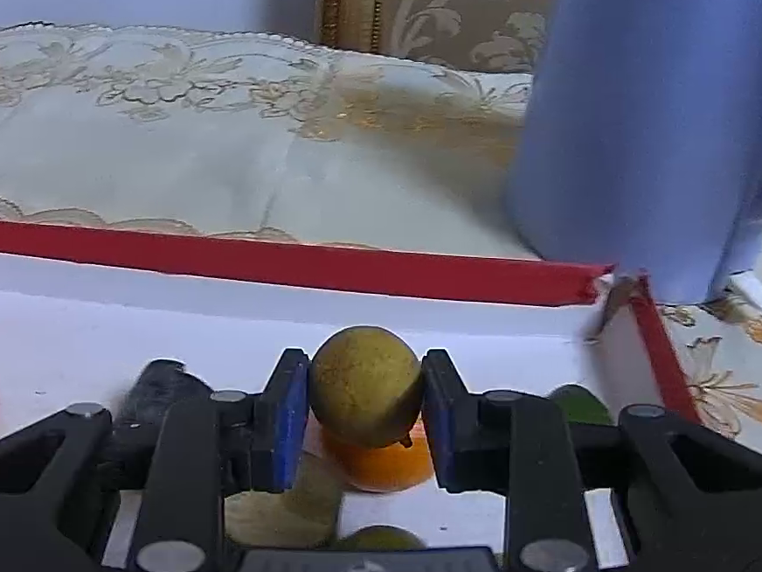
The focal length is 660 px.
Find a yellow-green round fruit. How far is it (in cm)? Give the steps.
Pixel: (363, 382)
Endpoints: (365, 326), (365, 447)
Size in the image = 447 - 326 = 121 px
Physical size ≈ 2.5 cm
Depth = focal length × physical size / size in the image = 660 × 2.5 / 121 = 13.6 cm
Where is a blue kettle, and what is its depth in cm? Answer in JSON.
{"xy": [675, 70], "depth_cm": 25.0}
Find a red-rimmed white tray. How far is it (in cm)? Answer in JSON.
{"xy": [63, 311], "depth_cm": 25.5}
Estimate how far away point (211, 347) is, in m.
0.247
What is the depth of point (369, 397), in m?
0.125
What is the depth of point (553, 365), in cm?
25.1
